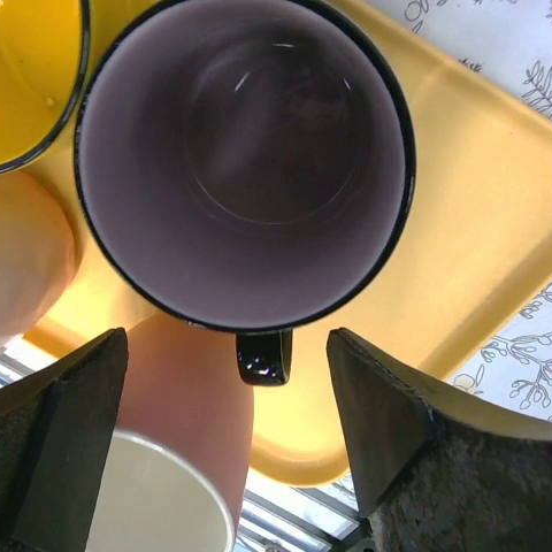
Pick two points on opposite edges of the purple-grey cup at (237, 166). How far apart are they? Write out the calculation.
Physical size ~ 8.6 cm
Edges: (75, 166), (412, 166)
Size in the image = 412 - 75 = 337 px
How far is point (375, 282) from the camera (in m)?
0.209
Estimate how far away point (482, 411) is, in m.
0.079
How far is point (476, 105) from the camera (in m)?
0.170
